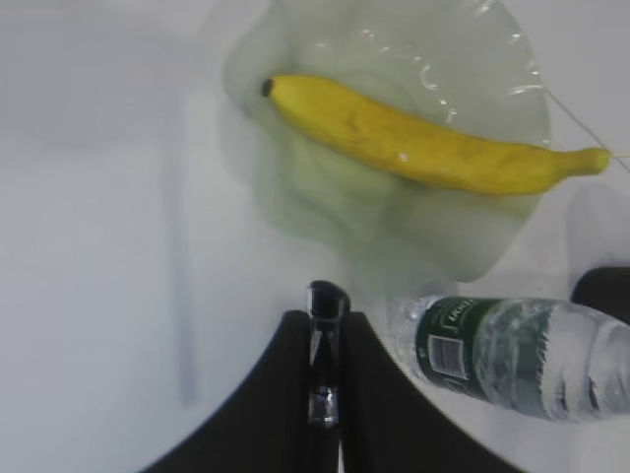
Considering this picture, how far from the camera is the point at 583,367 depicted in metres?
0.20

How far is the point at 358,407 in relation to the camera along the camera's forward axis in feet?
0.26

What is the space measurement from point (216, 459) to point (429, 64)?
0.33 m

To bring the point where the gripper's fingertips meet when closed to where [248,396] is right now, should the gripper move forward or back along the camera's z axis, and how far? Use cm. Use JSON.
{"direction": "back", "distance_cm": 3.9}

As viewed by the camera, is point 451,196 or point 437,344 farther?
point 451,196

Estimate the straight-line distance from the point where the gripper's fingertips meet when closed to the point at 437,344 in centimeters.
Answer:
17.3

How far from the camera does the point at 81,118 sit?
26.8cm

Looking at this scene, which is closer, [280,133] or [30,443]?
[30,443]

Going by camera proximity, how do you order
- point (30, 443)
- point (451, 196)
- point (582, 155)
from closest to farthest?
1. point (30, 443)
2. point (582, 155)
3. point (451, 196)

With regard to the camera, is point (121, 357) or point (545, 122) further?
point (545, 122)

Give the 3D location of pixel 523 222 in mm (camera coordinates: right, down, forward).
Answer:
(131, 1, 306)

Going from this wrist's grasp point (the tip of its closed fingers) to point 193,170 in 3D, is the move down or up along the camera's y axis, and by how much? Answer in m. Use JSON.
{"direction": "up", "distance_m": 0.061}

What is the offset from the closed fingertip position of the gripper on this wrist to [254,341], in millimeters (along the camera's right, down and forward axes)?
(-38, 40, 169)

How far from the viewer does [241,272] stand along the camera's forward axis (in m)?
0.29

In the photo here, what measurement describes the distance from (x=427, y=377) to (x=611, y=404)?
0.11 metres

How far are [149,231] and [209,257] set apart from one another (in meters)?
0.04

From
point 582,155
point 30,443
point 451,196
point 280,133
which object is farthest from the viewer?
point 451,196

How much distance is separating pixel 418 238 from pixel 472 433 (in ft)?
0.47

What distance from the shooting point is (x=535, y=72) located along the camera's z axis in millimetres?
328

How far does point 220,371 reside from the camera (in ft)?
0.92

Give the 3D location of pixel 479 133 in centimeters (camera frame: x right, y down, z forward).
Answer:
(11.6, -6.1, 34.3)

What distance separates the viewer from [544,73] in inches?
16.07

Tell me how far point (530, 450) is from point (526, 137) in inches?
8.88

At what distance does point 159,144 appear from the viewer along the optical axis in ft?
0.93

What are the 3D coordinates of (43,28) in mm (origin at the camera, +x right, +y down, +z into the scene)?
(-147, -105, 266)

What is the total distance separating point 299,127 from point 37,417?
8.15 inches

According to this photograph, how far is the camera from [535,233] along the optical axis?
0.39 meters
